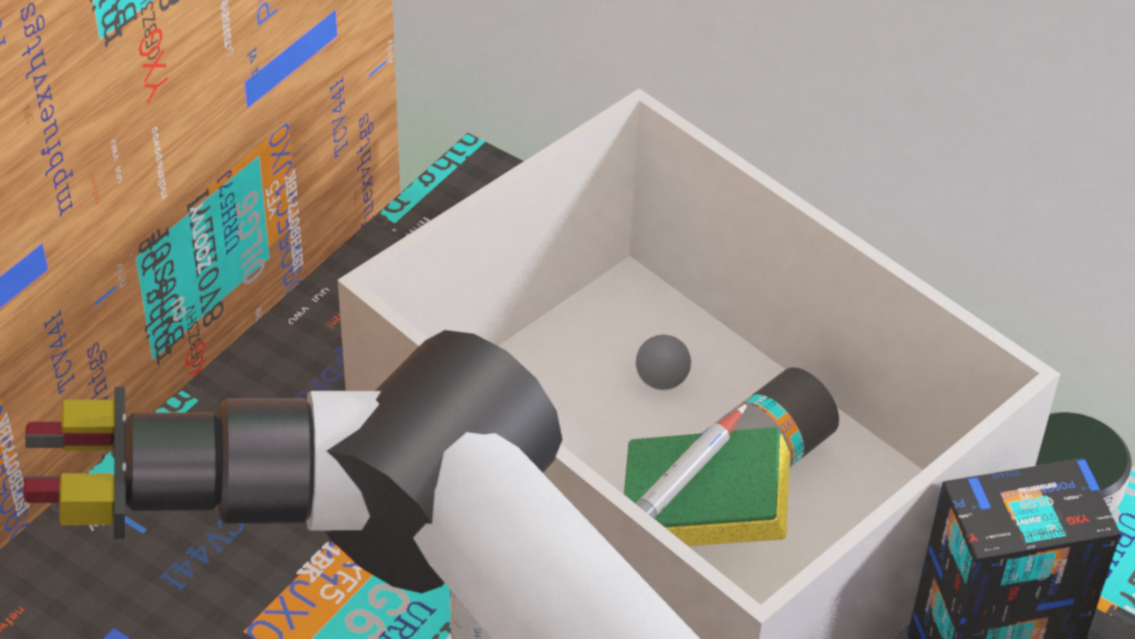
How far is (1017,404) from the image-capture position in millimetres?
1496

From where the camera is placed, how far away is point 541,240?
1.708 m

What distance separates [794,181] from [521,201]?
4.510 ft

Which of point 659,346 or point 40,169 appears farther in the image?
point 659,346

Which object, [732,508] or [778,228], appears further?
[778,228]

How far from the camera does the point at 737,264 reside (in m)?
1.713

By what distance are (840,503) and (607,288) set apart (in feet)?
0.900

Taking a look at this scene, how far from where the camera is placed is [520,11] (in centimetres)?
322.0

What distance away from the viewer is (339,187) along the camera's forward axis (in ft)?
6.425

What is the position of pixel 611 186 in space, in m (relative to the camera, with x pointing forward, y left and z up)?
(1.739, -0.034, 0.103)

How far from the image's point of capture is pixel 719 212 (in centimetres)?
169.6

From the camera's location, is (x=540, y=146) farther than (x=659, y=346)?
Yes

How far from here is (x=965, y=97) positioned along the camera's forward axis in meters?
3.113

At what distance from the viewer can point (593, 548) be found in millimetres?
1156

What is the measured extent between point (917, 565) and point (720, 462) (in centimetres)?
15.0

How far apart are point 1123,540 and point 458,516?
647 millimetres

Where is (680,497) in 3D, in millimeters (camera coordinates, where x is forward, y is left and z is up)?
(1534, -78, -122)
